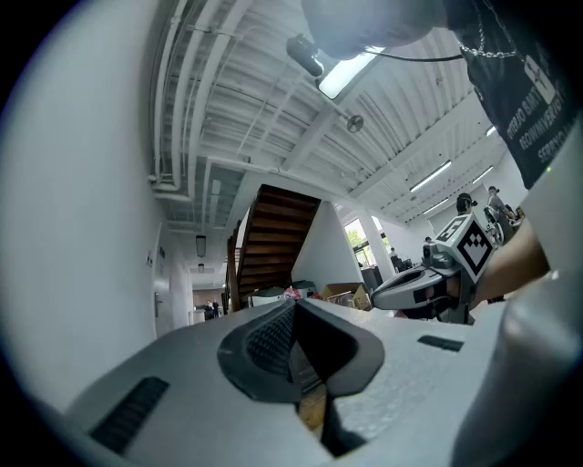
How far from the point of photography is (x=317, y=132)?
1.321 meters

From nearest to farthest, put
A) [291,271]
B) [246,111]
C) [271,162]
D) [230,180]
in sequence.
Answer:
[246,111] → [271,162] → [230,180] → [291,271]

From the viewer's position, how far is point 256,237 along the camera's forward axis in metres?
2.392

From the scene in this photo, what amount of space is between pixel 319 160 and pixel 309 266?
2.032 metres

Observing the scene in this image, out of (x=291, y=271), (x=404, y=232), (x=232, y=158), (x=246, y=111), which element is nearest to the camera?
(x=246, y=111)

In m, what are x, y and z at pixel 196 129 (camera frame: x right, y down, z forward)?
(-0.817, -0.874, 0.864)

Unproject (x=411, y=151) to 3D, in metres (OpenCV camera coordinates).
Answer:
(2.128, -1.443, 1.811)

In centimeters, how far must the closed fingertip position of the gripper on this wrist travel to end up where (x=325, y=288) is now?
201.1

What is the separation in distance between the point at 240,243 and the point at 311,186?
5.847 ft

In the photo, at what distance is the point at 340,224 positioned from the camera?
2382 millimetres

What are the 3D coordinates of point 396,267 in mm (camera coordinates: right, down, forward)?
(3913, 1343, 4395)

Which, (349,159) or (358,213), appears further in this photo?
(358,213)

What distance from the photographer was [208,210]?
6.664 feet

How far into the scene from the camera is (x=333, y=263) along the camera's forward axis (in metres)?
2.395

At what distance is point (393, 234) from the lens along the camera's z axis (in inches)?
217.59

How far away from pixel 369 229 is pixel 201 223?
3.258 meters

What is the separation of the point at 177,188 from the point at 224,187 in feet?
2.458

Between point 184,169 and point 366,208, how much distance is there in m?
3.378

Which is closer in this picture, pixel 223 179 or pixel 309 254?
pixel 223 179

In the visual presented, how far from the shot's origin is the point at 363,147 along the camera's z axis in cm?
180.7

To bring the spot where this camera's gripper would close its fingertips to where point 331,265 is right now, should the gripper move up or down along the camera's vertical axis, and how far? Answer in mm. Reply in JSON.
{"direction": "down", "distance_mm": 566}

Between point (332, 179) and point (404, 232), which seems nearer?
point (332, 179)

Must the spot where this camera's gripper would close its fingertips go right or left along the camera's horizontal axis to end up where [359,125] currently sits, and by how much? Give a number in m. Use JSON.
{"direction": "right", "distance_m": 0.680}

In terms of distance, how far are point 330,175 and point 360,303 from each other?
2.025 meters

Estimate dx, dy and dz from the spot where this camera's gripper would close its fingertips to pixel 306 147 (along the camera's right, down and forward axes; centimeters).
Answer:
(15.5, -105.7, 136.8)

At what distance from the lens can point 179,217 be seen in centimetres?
226.0

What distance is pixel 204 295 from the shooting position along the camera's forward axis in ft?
16.424
